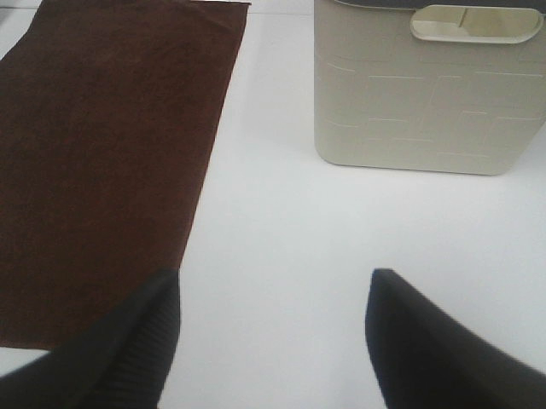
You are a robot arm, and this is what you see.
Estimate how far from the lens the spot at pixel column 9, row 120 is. 52 centimeters.
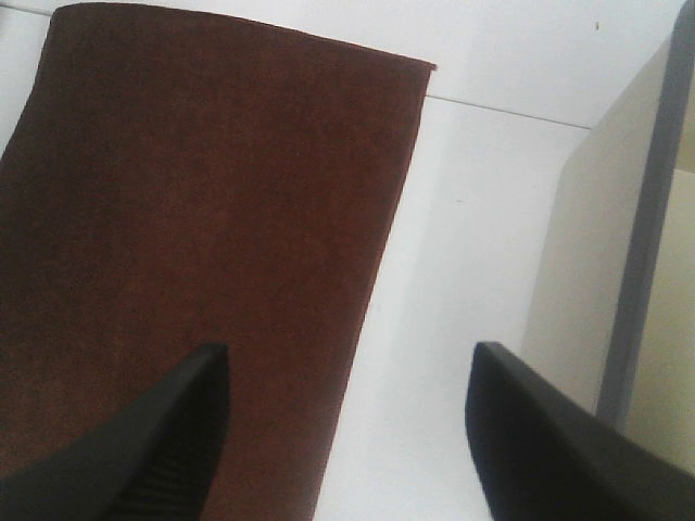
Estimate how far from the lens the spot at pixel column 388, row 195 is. 44 centimeters.
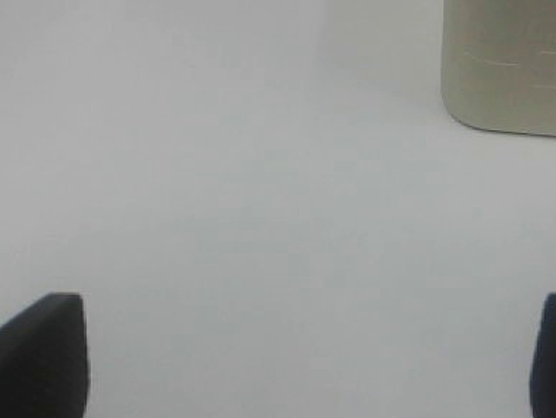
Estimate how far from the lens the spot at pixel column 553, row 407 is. 11 centimeters.
